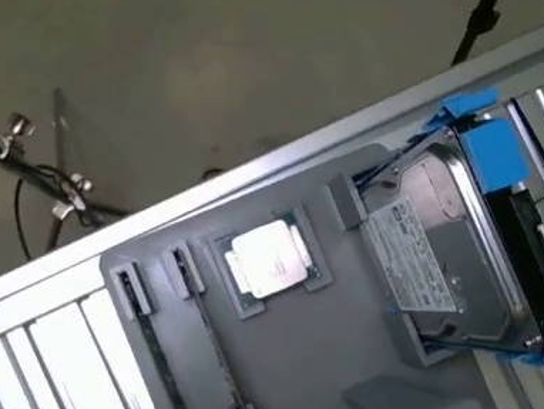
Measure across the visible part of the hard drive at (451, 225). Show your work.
Physical size ≈ 10.0 cm
Edges: (417, 145), (506, 350)
Size in pixels = √((506 − 417)² + (350 − 145)²) = 223 px
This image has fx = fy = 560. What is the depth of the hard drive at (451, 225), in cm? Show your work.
Depth = focal length × physical size / size in pixels = 560 × 10.0 / 223 = 25.1 cm
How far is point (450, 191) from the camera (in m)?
0.23
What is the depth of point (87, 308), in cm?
38.4
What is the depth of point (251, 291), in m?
0.36
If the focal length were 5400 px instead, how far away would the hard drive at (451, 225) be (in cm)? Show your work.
Depth = focal length × physical size / size in pixels = 5400 × 10.0 / 223 = 242.2 cm
